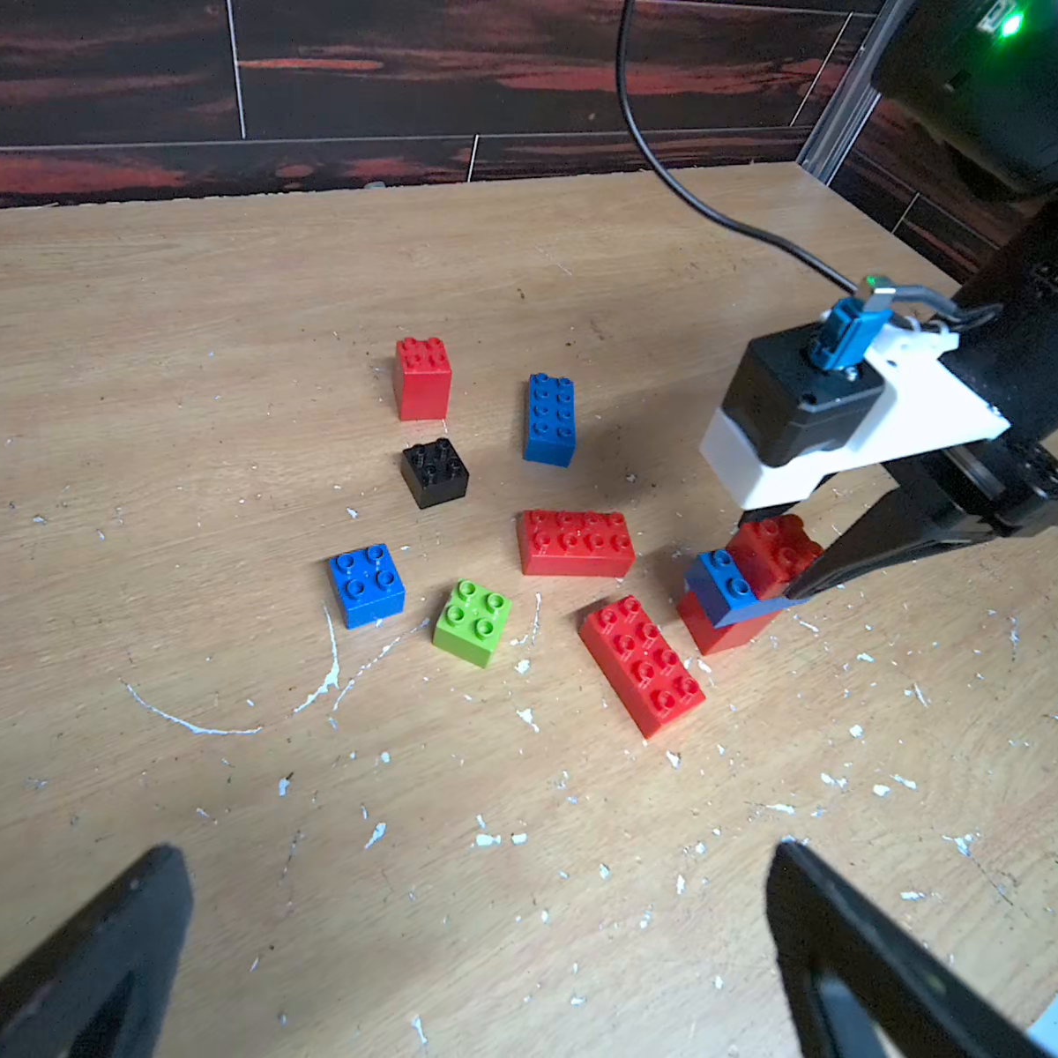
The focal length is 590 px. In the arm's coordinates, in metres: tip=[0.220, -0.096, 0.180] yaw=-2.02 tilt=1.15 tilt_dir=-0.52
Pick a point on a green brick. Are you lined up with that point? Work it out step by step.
Green brick: pixel (475, 611)
Spot straight below the gripper: (388, 969)
Error right in the picture ≈ 0.033 m
Error up in the picture ≈ 0.141 m
Picture right, in the arm's axes = (cos(yaw), sin(yaw)) = (cos(-2.02), sin(-2.02)) = (-0.434, -0.901)
Picture up, in the arm's axes = (-sin(yaw), cos(yaw)) = (0.901, -0.434)
Move = error right × picture right + error up × picture up = 0.033 × (-0.434, -0.901) + 0.141 × (0.901, -0.434) = (0.113, -0.091) m
Goal = tip + move = (0.220, -0.096) + (0.113, -0.091) = (0.333, -0.187) m
Length of the move = √(0.113² + (-0.091)²) = 0.145 m
Lined up (within 0.02 m)? 0.145 ≥ 0.02, so no
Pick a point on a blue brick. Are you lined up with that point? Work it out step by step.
Blue brick: pixel (552, 431)
Spot straight below the gripper: (388, 969)
Error right in the picture ≈ 0.085 m
Error up in the picture ≈ 0.272 m
Picture right, in the arm's axes = (cos(yaw), sin(yaw)) = (cos(-2.02), sin(-2.02)) = (-0.434, -0.901)
Picture up, in the arm's axes = (-sin(yaw), cos(yaw)) = (0.901, -0.434)
Move = error right × picture right + error up × picture up = 0.085 × (-0.434, -0.901) + 0.272 × (0.901, -0.434) = (0.208, -0.195) m
Goal = tip + move = (0.220, -0.096) + (0.208, -0.195) = (0.428, -0.291) m
Length of the move = √(0.208² + (-0.195)²) = 0.285 m
Lined up (within 0.02 m)? 0.285 ≥ 0.02, so no
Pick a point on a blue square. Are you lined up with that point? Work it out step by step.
Blue square: pixel (717, 582)
Spot straight below the gripper: (388, 969)
Error right in the picture ≈ 0.147 m
Error up in the picture ≈ 0.145 m
Picture right, in the arm's axes = (cos(yaw), sin(yaw)) = (cos(-2.02), sin(-2.02)) = (-0.434, -0.901)
Picture up, in the arm's axes = (-sin(yaw), cos(yaw)) = (0.901, -0.434)
Move = error right × picture right + error up × picture up = 0.147 × (-0.434, -0.901) + 0.145 × (0.901, -0.434) = (0.067, -0.195) m
Goal = tip + move = (0.220, -0.096) + (0.067, -0.195) = (0.287, -0.291) m
Length of the move = √(0.067² + (-0.195)²) = 0.206 m
Lined up (within 0.02 m)? 0.206 ≥ 0.02, so no
